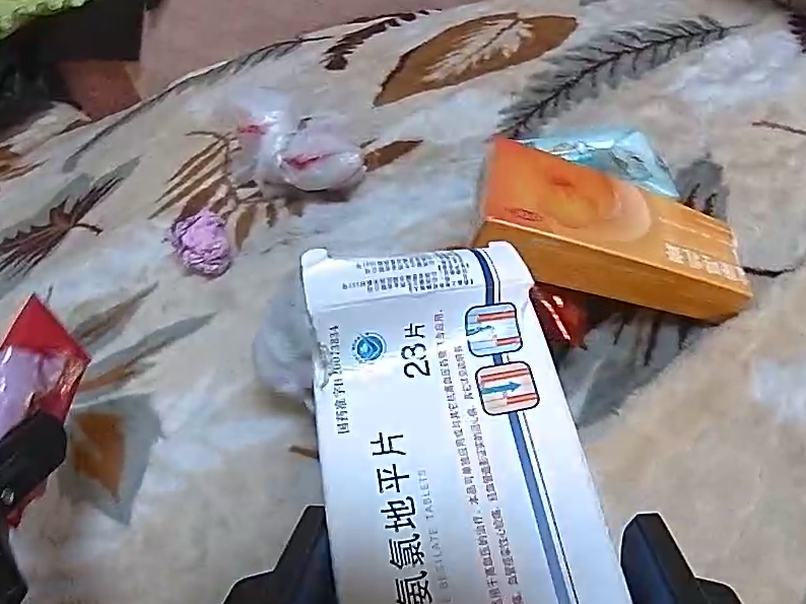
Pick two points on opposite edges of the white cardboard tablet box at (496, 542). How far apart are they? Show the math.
True size ≈ 5.0 cm
Edges: (333, 572), (605, 523)
Apparent size = √((605 - 333)² + (572 - 523)²) = 276 px
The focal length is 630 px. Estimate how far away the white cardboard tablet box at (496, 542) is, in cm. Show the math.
Distance from the camera = focal length · true size / apparent size = 630 · 5.0 / 276 = 11.4 cm
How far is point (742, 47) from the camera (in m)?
0.352
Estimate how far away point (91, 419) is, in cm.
23.6
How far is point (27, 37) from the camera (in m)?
0.427
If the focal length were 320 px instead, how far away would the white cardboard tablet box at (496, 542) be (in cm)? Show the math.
Distance from the camera = focal length · true size / apparent size = 320 · 5.0 / 276 = 5.8 cm
